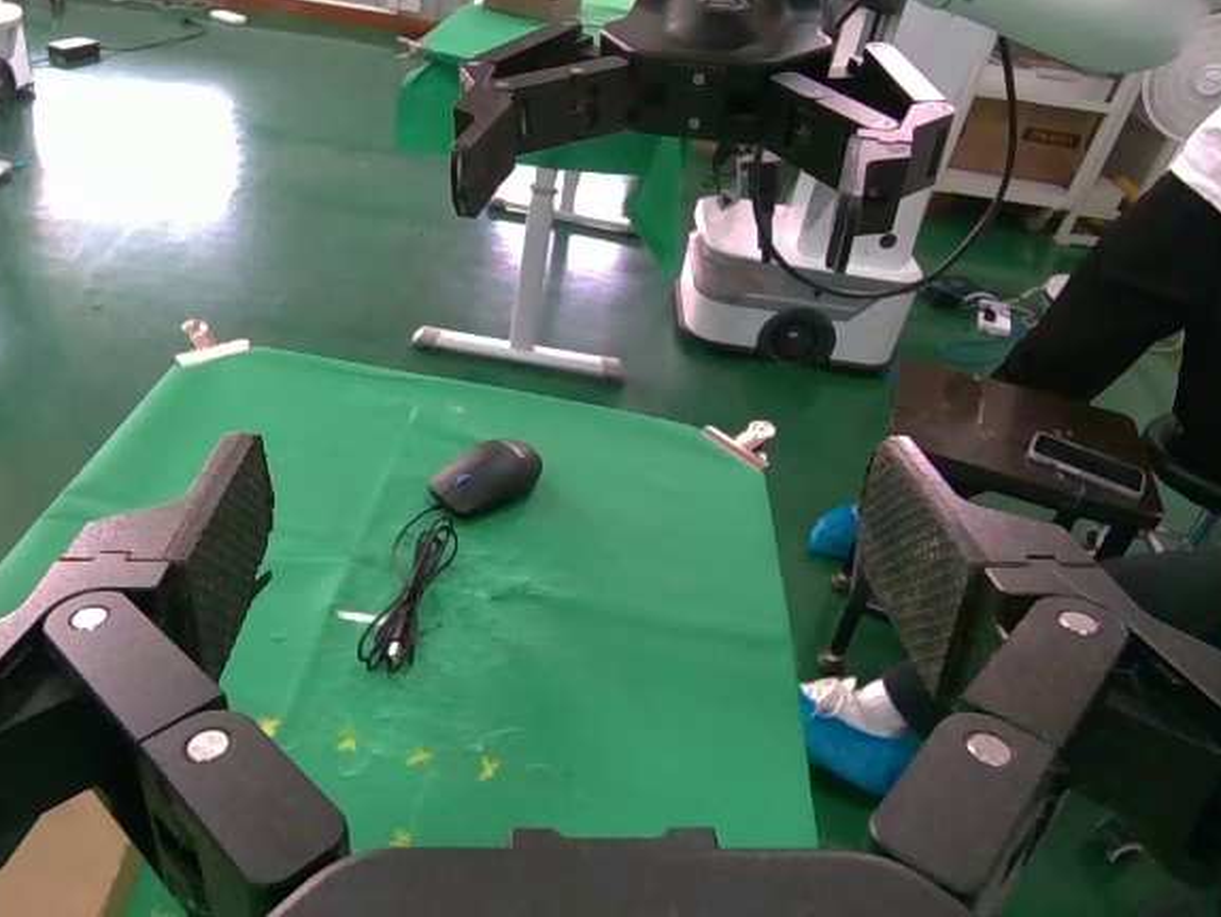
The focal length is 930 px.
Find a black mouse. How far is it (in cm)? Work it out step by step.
Pixel: (486, 473)
Edges: (440, 506), (535, 449)
Size in pixels = √((535 - 440)² + (506 - 449)²) = 111 px
Real size ≈ 9.6 cm
Distance from the camera = focal length × real size / size in pixels = 930 × 9.6 / 111 = 80.4 cm
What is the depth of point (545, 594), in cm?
69.7
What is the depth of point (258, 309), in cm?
227.9
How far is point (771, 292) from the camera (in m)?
2.235
